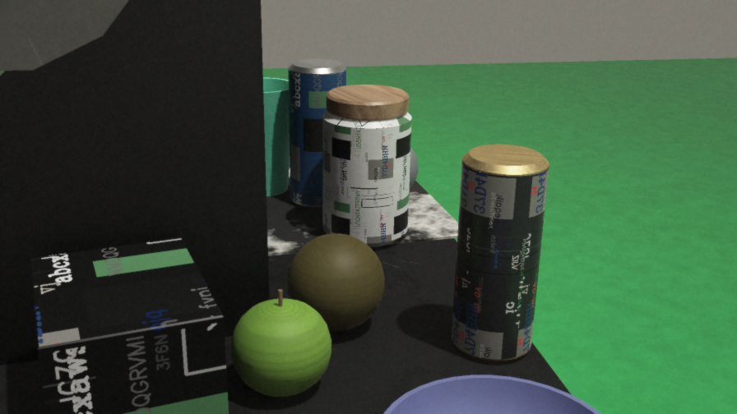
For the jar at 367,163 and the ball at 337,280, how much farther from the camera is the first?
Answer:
13 cm
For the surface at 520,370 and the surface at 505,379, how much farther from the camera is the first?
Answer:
8 cm
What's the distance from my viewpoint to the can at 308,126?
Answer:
75 cm
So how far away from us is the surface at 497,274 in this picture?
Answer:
51 cm
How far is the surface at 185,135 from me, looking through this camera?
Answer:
51 cm
